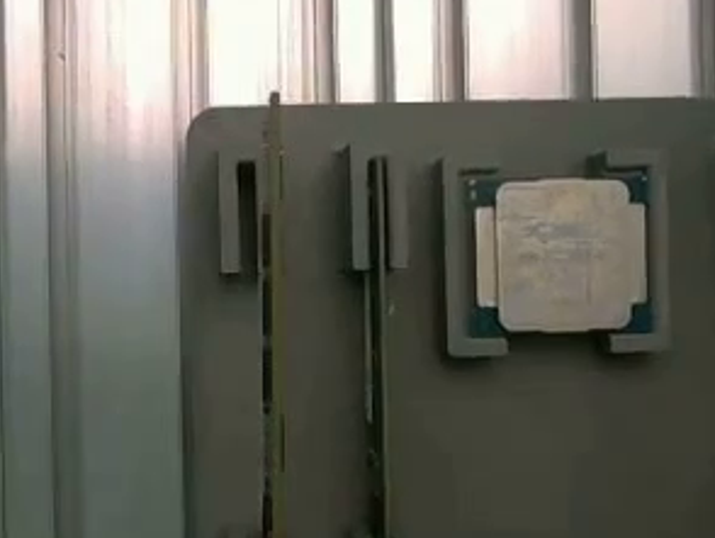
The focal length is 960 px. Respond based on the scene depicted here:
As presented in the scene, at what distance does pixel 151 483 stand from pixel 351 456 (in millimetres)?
61

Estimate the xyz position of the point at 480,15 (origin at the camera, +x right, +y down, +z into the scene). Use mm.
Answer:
(37, -78, 302)

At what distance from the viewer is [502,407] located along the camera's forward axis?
0.29 metres

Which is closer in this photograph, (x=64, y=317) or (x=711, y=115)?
(x=64, y=317)

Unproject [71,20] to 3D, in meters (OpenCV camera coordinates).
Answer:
(-0.088, -0.076, 0.285)

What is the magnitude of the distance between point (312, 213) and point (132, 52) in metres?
0.07

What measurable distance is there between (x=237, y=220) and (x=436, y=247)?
0.197 feet

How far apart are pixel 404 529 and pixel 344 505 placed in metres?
0.02

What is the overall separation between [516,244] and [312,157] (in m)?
0.06

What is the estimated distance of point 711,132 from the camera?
1.005 feet

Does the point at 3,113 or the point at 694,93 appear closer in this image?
the point at 3,113

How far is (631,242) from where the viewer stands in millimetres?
288

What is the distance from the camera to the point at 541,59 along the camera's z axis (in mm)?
305

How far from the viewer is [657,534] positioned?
0.30 meters

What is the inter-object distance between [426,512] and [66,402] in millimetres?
113

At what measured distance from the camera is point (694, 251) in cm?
30.4

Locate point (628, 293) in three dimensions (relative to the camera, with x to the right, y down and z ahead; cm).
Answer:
(7.6, 0.7, 28.8)

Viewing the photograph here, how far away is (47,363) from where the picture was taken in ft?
0.92

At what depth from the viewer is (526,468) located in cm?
29.5

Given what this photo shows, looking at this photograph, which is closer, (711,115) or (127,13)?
(127,13)

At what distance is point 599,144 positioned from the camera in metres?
0.30
